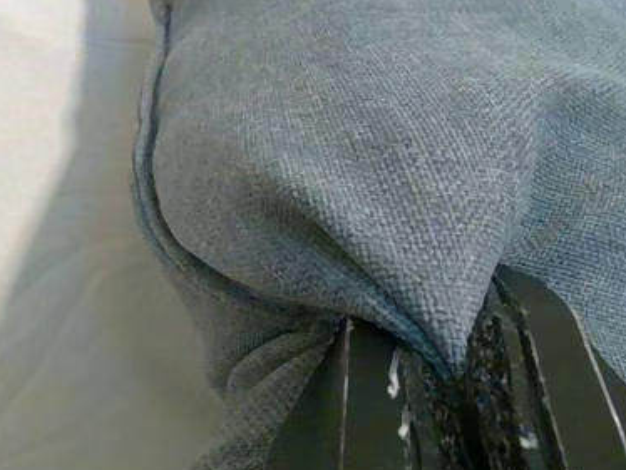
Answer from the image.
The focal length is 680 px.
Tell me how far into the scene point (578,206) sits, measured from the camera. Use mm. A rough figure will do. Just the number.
108
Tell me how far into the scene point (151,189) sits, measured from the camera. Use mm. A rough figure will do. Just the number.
144
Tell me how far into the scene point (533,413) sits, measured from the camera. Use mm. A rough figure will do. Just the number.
66
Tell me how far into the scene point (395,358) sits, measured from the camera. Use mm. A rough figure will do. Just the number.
77
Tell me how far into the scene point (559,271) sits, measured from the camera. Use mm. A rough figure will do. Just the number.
105
